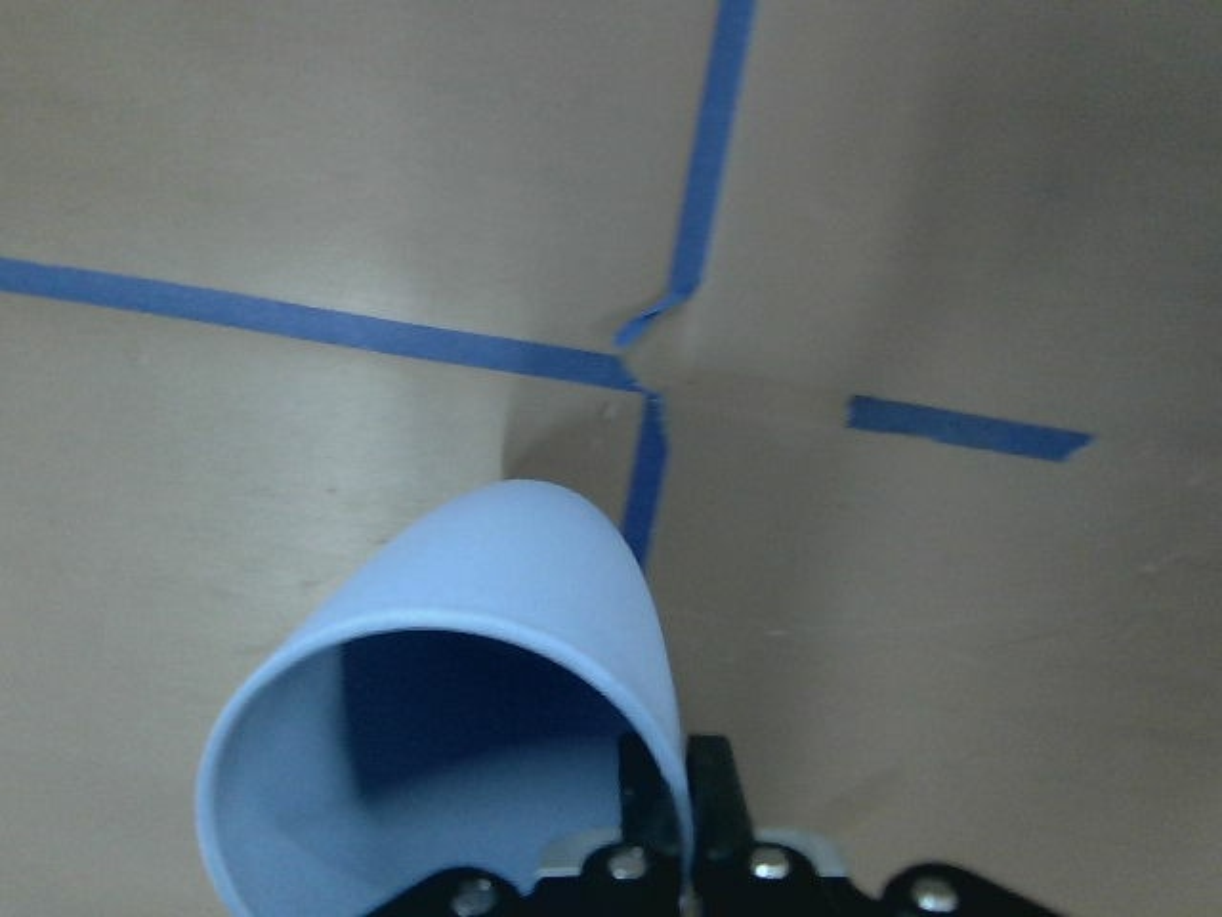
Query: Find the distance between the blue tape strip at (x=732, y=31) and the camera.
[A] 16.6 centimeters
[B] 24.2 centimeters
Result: [B] 24.2 centimeters
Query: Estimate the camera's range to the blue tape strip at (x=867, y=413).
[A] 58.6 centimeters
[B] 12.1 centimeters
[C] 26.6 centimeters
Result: [C] 26.6 centimeters
